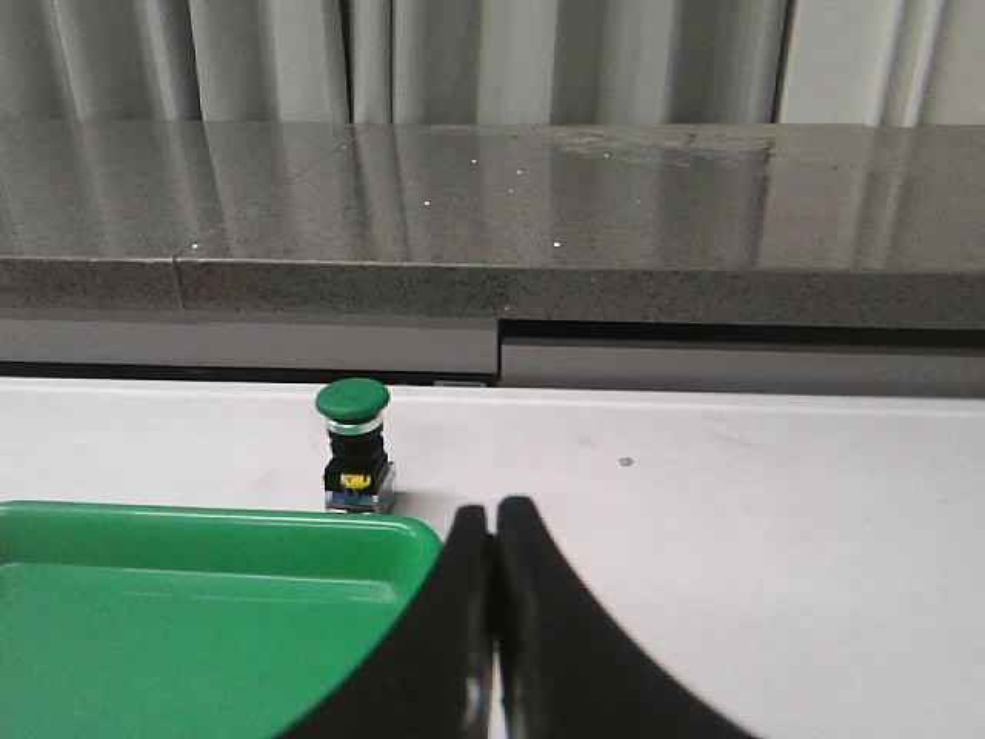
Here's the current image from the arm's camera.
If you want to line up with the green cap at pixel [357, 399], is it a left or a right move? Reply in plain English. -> Relative to my fingers, the green cap at pixel [357, 399] is on my left.
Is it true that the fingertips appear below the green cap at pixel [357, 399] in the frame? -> Yes.
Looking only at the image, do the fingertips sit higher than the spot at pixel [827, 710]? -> Yes.
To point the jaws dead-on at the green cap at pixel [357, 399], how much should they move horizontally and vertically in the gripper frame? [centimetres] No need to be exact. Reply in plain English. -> The sideways and vertical offset from the gripper's axis to the green cap at pixel [357, 399] is 7 cm left and 9 cm down.
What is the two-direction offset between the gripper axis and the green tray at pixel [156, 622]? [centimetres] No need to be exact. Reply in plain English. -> The in-plane displacement from the gripper axis to the green tray at pixel [156, 622] amounts to 16 cm left and 17 cm down.
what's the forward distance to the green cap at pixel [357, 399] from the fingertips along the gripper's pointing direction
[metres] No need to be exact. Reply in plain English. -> The gripper's remaining advance to be level with the green cap at pixel [357, 399] is 0.26 m.
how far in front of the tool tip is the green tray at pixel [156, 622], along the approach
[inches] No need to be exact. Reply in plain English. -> Ignoring sideways offset, the green tray at pixel [156, 622] is ahead of the fingertips along the gripper's pointing direction by 7 in.
